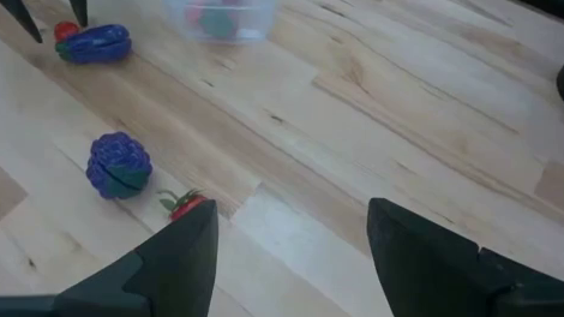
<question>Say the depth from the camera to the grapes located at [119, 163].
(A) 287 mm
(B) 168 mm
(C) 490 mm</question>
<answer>A</answer>
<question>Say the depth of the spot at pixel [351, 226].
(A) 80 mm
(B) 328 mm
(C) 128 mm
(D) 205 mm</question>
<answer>B</answer>
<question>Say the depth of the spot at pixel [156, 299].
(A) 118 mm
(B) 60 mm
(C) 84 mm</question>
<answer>B</answer>
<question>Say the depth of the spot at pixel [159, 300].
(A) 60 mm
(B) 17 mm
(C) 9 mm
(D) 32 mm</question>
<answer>A</answer>
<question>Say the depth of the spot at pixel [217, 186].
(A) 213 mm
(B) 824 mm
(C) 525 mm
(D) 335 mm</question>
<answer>D</answer>
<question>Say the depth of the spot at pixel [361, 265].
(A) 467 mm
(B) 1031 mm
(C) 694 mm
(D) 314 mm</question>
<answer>D</answer>
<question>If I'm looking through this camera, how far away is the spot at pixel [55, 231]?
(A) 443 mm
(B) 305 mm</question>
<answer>B</answer>
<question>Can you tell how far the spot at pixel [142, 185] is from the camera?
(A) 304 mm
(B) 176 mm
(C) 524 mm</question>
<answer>A</answer>
